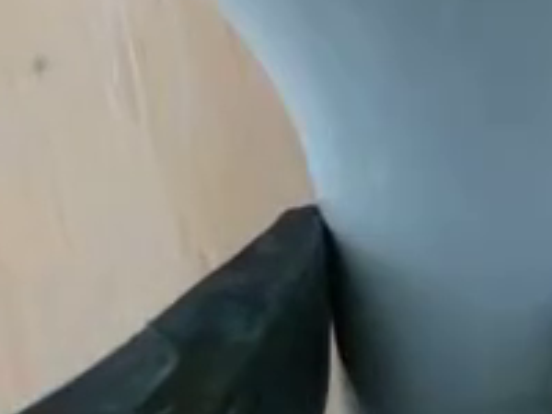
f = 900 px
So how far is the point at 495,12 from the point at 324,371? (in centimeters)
Approx. 4 cm.
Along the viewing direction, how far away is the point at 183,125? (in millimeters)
Approx. 173 mm.
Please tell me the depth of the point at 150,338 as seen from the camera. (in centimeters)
Approx. 7 cm.
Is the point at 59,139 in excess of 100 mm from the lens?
Yes.
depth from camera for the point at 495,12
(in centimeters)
Approx. 8 cm.
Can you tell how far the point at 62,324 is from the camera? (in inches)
Approx. 7 in.
